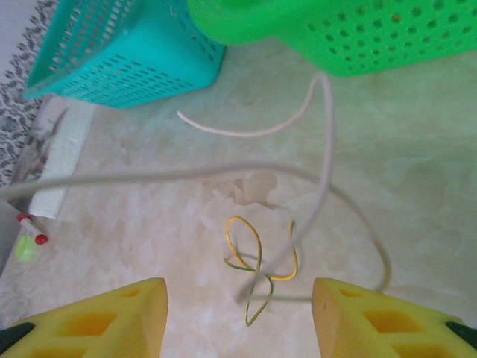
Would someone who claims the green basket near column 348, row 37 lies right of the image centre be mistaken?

no

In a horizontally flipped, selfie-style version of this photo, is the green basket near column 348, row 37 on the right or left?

left

